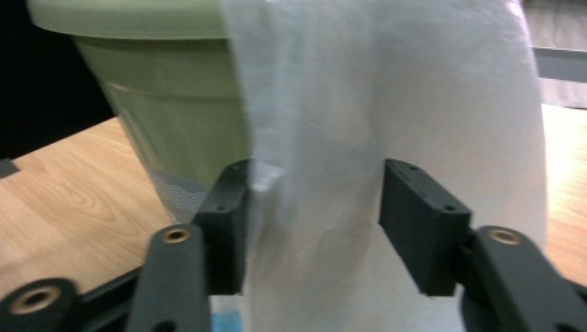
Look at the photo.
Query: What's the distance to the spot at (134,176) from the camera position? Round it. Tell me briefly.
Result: Approximately 35 cm.
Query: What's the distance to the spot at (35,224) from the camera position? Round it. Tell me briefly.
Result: Approximately 29 cm.
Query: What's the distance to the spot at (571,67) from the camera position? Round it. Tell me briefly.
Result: Approximately 147 cm.
